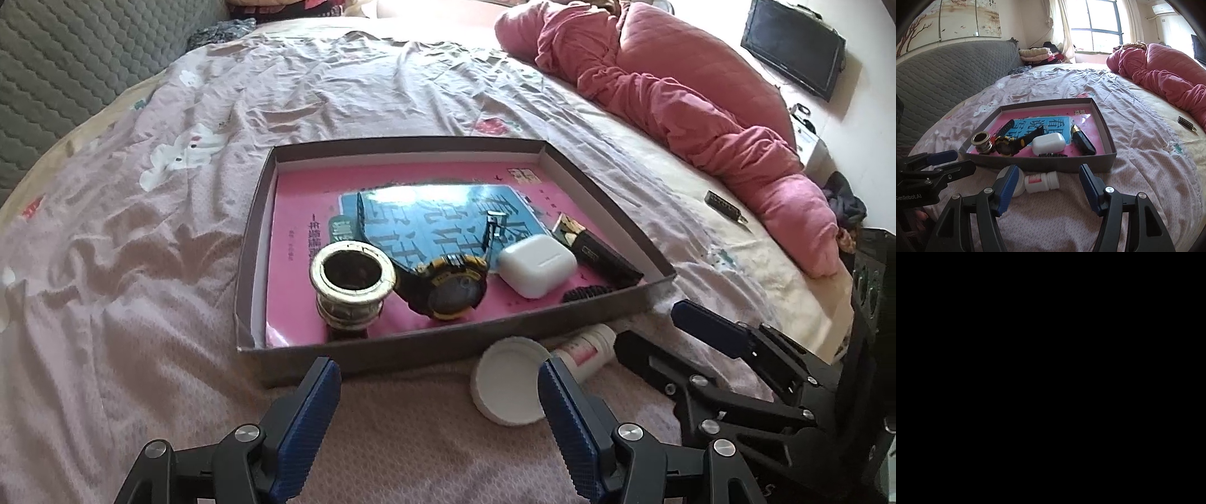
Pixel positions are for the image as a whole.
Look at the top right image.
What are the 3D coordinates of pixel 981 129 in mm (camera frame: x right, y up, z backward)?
(-187, 18, -289)

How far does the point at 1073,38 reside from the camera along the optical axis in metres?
2.453

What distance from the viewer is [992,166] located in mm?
197

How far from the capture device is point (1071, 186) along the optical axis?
0.510 ft

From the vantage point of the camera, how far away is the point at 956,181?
0.177 metres

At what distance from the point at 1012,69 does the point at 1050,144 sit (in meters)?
1.562

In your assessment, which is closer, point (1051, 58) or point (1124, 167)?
point (1124, 167)

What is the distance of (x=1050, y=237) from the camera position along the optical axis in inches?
4.04

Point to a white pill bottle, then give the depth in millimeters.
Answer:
(1041, 181), 153 millimeters

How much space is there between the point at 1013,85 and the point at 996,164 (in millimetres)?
642

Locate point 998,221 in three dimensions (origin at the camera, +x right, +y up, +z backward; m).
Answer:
(-0.071, -0.118, -0.121)

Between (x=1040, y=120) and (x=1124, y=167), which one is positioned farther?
(x=1040, y=120)

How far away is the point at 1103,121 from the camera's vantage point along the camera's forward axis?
8.79 inches

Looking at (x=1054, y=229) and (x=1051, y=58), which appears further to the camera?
(x=1051, y=58)

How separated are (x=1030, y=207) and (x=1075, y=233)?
0.238ft

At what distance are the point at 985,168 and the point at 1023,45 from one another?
288.4cm

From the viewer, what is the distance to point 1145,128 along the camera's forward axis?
22.5 centimetres

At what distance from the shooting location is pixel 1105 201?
2.57 inches
